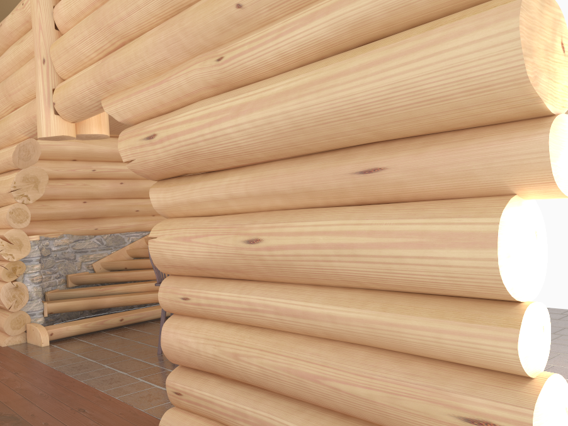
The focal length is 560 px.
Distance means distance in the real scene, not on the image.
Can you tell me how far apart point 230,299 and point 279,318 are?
49cm

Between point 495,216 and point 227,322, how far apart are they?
7.07 feet

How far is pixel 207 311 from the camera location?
12.8ft

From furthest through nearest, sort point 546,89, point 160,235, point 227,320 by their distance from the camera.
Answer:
point 160,235 → point 227,320 → point 546,89

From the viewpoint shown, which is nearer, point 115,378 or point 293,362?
point 293,362

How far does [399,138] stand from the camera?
9.35 ft

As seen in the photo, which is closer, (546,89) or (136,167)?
(546,89)

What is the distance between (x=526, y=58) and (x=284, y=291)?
6.08 feet

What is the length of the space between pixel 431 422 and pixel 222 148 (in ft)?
6.78

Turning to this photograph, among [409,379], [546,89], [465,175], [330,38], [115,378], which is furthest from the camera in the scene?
[115,378]

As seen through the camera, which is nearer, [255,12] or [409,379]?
[409,379]

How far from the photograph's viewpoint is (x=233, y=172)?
383 cm

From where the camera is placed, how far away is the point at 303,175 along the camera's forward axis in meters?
3.23

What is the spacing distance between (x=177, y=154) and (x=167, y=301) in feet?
3.74

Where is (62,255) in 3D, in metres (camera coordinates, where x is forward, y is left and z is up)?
(9.46, 3.76, -0.72)

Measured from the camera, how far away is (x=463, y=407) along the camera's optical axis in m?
2.39

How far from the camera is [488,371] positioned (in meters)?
2.44

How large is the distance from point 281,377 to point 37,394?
3.29 meters

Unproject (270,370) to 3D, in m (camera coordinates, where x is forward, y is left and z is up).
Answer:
(3.32, 0.08, -0.93)

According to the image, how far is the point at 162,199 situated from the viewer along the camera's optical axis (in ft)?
14.6

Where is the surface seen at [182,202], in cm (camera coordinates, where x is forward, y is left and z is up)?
(423, 77, 8)

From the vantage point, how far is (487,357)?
7.67ft

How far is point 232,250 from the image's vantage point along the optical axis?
358 cm
